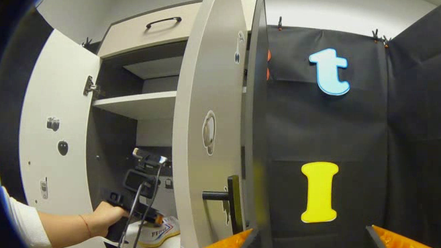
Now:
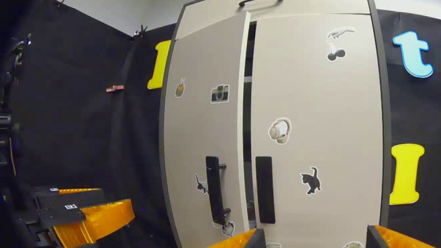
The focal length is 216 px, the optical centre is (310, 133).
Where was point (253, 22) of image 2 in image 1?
[153, 43]
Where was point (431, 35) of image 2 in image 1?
[354, 52]
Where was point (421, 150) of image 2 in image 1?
[335, 168]
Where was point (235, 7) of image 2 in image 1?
[144, 29]
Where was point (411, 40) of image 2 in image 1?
[328, 58]
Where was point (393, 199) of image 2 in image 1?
[306, 218]
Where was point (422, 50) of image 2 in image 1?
[340, 67]
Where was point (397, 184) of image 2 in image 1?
[310, 202]
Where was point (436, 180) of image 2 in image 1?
[354, 197]
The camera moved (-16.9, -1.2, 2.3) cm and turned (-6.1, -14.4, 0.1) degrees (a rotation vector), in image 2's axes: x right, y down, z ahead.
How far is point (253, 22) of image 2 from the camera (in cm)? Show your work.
Match in image 1: (153, 43)
Lens distortion: too large to triangulate
Depth ≈ 44.5 cm
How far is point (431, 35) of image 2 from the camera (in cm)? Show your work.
Match in image 1: (354, 52)
Lens distortion: too large to triangulate
Depth ≈ 94.6 cm
